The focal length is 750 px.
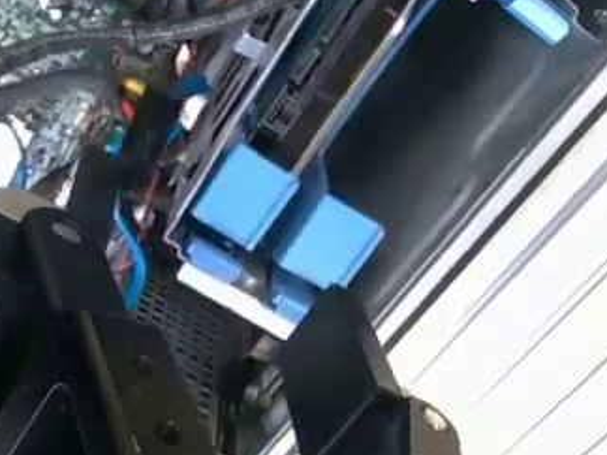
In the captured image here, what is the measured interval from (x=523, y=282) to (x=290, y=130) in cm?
23.7

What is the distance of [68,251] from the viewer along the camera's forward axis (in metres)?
0.105

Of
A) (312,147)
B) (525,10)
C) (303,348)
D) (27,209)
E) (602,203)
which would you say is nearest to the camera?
(27,209)

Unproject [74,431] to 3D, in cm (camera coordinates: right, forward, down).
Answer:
(-2.7, 8.3, 2.4)

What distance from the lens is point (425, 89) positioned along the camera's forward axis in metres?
0.306

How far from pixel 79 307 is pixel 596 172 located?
0.342 metres

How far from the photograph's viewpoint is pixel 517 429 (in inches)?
17.72

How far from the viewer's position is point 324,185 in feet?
0.732

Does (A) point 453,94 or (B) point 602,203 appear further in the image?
(B) point 602,203

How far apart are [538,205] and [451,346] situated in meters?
0.090

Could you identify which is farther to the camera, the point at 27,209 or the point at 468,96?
the point at 468,96

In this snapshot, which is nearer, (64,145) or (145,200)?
(145,200)

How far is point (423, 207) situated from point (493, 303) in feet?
0.619

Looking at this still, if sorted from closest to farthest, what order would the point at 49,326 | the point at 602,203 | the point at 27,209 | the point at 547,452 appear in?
the point at 49,326, the point at 27,209, the point at 602,203, the point at 547,452

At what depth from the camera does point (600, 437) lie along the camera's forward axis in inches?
17.90

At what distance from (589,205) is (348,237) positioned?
0.214 metres

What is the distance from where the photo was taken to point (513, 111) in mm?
230

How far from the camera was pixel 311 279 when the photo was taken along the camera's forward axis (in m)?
0.228

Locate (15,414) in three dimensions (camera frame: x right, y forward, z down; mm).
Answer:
(-38, 94, 25)

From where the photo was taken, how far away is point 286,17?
0.228 metres

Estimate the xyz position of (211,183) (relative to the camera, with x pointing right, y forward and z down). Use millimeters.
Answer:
(-27, 215, -13)

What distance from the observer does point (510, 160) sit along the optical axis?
0.703 feet

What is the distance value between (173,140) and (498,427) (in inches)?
11.17
